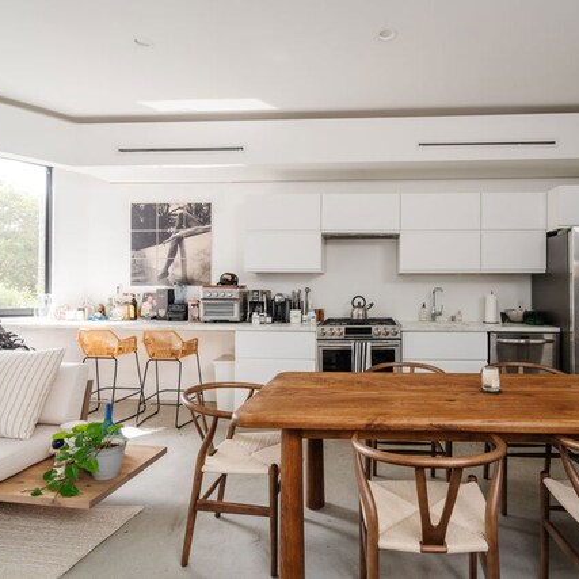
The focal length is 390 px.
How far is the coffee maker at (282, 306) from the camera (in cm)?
425.4
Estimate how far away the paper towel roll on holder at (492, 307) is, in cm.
410.2
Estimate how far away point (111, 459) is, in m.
2.17
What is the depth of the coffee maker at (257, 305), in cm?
425.0
